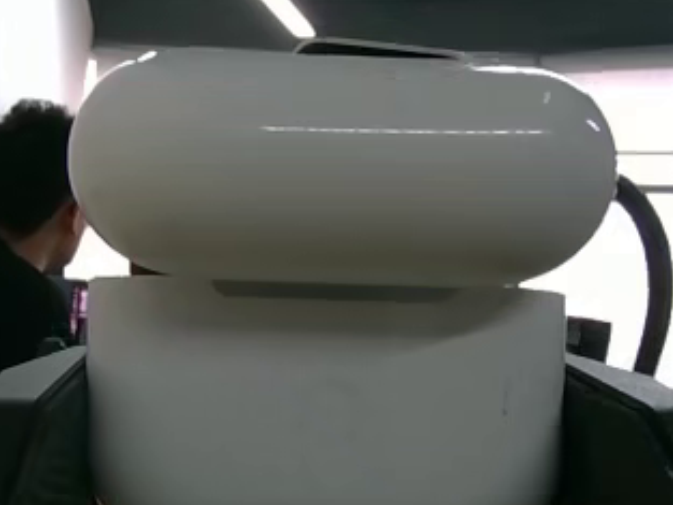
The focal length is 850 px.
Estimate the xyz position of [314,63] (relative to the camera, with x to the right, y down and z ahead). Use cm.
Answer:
(-0.2, -1.7, 8.0)

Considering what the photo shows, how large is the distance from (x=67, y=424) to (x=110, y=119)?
0.030 meters

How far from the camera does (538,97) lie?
0.080 m

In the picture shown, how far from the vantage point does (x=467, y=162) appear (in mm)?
76

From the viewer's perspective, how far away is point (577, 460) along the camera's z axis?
0.090 m

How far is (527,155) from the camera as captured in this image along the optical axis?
3.01 inches

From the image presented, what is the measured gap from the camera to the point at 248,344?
8.5cm

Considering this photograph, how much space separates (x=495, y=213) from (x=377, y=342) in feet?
0.060

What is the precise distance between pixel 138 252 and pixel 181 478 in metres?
0.023

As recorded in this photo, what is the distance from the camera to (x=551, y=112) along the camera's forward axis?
79 millimetres

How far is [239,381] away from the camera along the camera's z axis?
8.4 centimetres

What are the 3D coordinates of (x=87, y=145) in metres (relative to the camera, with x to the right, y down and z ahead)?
(-0.023, -0.010, 0.076)

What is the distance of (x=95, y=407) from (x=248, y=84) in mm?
37

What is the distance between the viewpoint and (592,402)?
0.087m

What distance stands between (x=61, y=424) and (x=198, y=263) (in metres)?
0.021

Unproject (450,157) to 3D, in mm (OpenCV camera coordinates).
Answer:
(10, -8, 76)

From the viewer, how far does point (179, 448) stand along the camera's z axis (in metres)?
0.083
